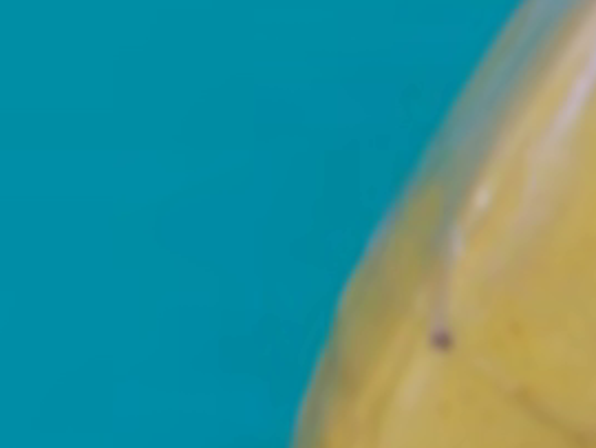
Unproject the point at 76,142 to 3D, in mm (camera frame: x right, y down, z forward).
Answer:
(-44, -16, 270)

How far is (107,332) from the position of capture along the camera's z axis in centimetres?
27.2

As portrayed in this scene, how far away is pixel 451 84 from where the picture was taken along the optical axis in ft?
0.88

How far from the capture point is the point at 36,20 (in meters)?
0.27

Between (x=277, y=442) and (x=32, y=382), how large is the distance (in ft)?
0.17

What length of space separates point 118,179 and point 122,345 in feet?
0.11

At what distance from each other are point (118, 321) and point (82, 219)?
2.1cm

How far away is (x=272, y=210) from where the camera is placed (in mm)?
270

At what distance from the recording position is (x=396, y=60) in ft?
0.88

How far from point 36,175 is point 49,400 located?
0.148 ft

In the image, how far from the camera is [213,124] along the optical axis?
269 mm

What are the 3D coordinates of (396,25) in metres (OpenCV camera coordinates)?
(0.019, -0.039, 0.266)

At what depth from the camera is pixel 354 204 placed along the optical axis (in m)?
0.27

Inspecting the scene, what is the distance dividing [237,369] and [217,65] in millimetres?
61

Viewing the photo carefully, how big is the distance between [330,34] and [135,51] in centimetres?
3.8

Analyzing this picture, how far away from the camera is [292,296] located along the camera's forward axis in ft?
0.89

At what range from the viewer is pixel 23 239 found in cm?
27.2

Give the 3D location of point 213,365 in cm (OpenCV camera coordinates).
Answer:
(-1.7, 2.9, 27.2)
